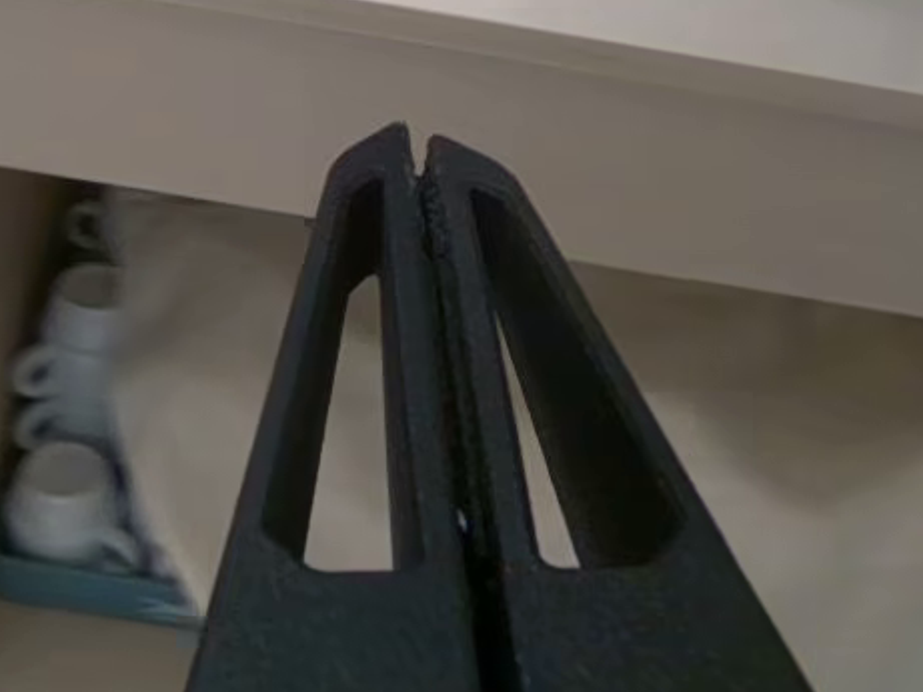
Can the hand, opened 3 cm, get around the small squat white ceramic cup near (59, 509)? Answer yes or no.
no

